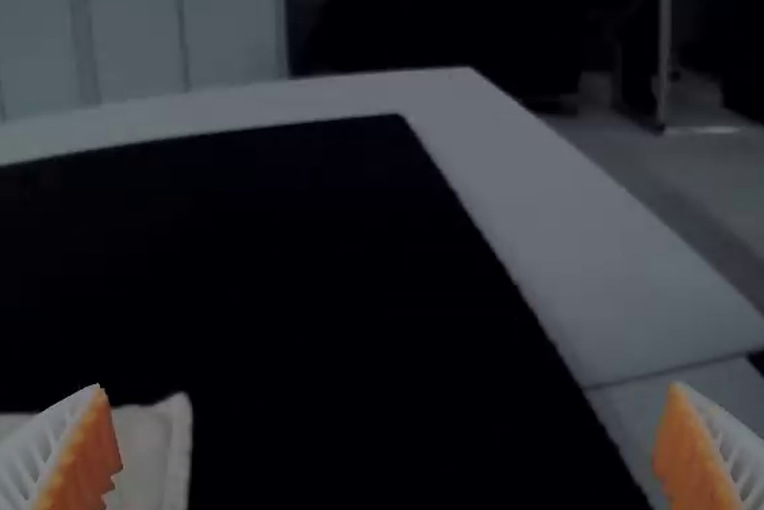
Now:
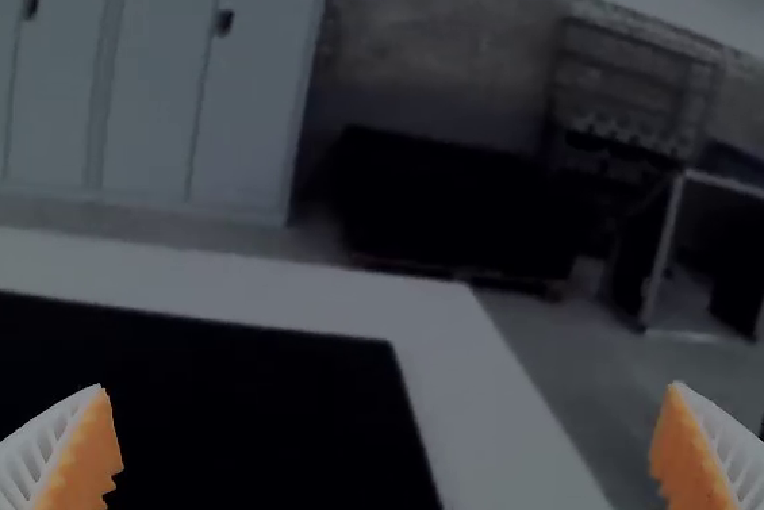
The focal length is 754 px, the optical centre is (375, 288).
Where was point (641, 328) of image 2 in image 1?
[660, 127]
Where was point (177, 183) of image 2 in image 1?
[174, 77]
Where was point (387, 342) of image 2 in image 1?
[398, 115]
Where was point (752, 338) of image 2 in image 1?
out of view
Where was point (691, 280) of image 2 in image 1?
[700, 79]
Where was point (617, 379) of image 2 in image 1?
[647, 174]
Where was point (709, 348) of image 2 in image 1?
[731, 137]
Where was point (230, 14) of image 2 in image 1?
out of view
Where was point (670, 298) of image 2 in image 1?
[682, 96]
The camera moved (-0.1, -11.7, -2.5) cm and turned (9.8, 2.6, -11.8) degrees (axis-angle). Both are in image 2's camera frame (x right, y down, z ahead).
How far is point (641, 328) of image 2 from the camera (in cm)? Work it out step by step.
In image 1: (660, 127)
Lens distortion: too large to triangulate
Estimated depth ≈ 337.1 cm
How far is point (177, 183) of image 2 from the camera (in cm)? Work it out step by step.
In image 1: (174, 77)
Lens distortion: too large to triangulate
Estimated depth ≈ 345.4 cm
